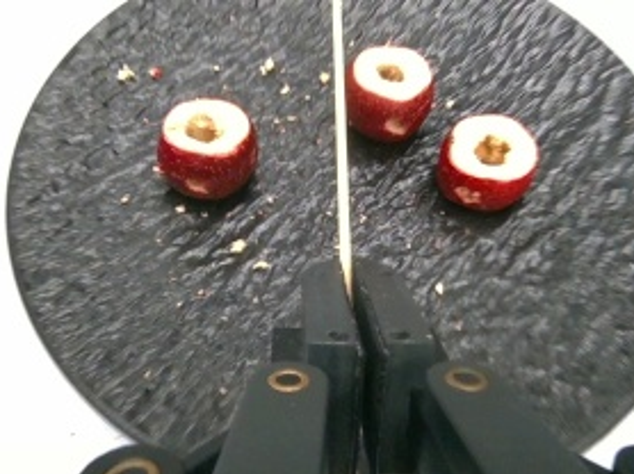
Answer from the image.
Q: Does moving the red-skinned fruit chunk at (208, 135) to the image centre require decreasing its x-coordinate?
A: no
Q: Would panning the wrist camera slightly right bring the red-skinned fruit chunk nearer the image centre?
A: no
